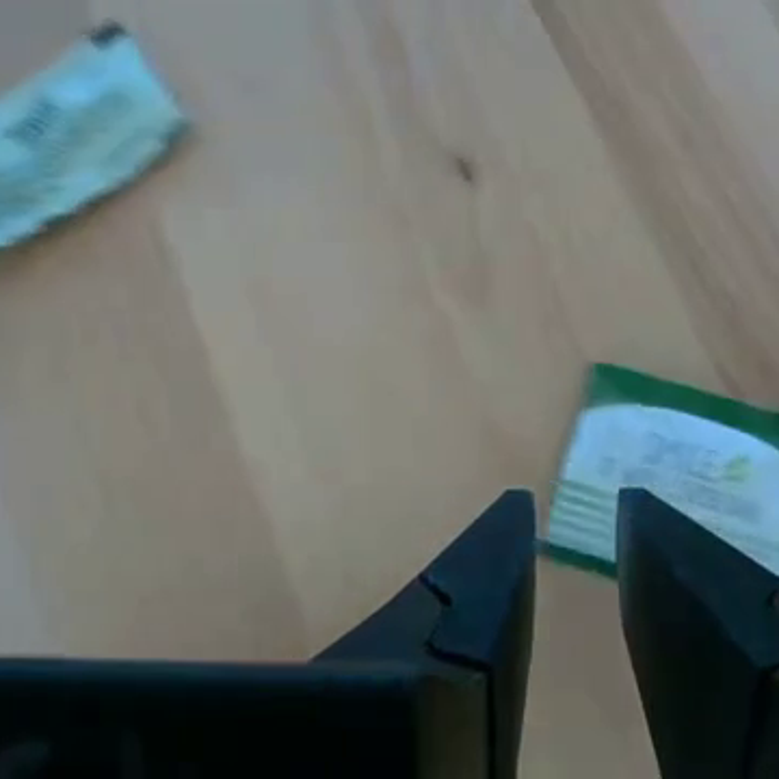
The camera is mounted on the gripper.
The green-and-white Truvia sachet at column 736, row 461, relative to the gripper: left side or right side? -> Right
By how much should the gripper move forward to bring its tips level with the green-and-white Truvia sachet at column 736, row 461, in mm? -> 31 mm
